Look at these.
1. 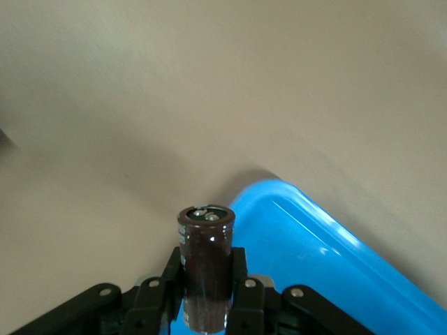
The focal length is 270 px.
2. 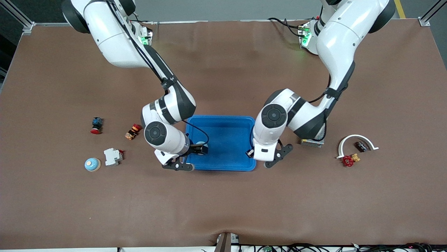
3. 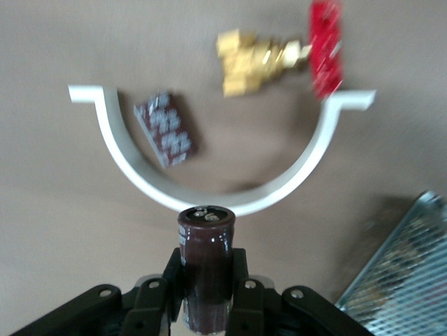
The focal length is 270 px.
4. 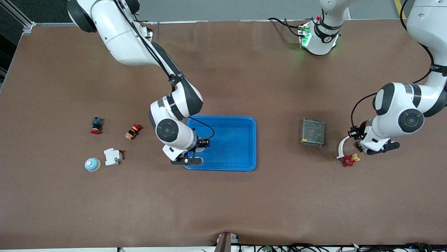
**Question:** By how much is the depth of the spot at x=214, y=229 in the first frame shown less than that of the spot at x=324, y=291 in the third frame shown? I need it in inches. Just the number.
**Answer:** 4.2

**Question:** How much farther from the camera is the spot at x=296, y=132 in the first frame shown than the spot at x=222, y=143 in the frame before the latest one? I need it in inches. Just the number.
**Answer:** 2.2

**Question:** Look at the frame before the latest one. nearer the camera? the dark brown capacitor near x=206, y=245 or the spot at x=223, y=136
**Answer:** dark brown capacitor near x=206, y=245

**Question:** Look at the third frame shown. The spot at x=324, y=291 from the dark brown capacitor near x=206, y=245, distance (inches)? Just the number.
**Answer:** 6.2

